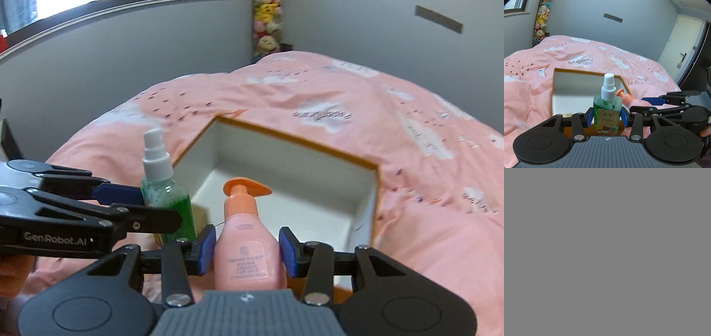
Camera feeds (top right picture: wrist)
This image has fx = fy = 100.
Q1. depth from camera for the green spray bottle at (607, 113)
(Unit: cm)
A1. 13.7 centimetres

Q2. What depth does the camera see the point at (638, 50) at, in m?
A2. 2.256 metres

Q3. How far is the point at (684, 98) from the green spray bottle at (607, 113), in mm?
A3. 149 millimetres

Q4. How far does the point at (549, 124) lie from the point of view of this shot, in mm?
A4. 77 millimetres

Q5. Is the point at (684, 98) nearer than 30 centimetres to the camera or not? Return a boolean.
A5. True

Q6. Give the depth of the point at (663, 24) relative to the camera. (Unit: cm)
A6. 182.1 centimetres

